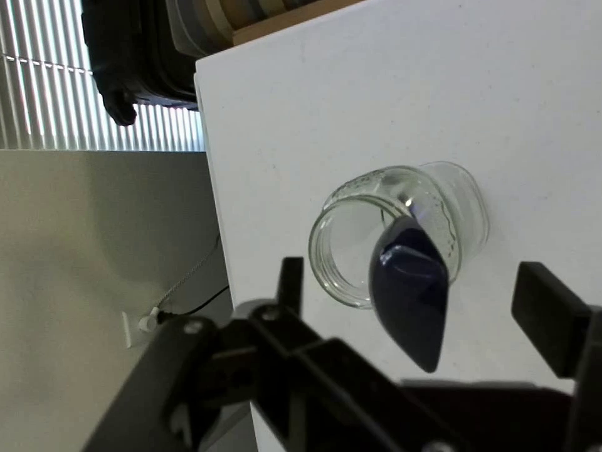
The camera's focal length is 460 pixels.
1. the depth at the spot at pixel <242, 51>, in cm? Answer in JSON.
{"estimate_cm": 46}
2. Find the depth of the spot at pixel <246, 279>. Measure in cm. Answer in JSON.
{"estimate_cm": 50}
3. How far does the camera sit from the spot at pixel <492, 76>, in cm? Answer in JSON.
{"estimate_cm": 34}
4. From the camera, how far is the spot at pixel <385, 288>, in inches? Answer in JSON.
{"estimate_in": 7}
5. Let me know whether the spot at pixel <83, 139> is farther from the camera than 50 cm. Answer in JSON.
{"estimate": true}
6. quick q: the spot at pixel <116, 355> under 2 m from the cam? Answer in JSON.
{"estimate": true}
